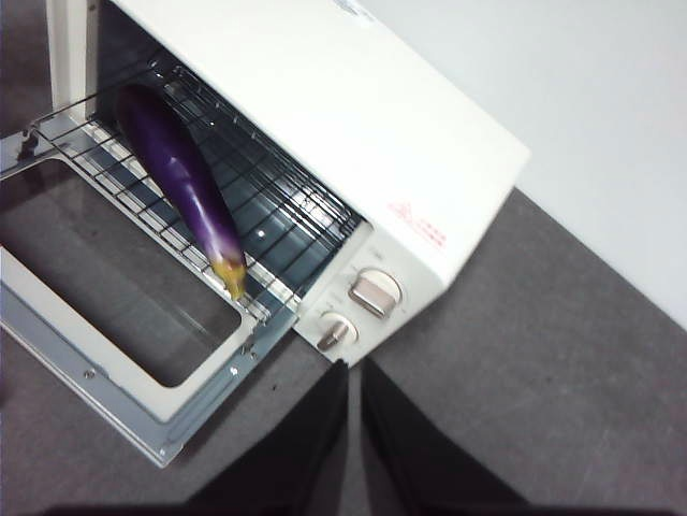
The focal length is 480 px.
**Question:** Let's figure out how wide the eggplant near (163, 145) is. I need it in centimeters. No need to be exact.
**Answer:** ~4 cm

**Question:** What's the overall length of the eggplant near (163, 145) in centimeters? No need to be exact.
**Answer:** ~18 cm

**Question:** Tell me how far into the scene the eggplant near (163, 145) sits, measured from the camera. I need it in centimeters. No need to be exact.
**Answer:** ~38 cm

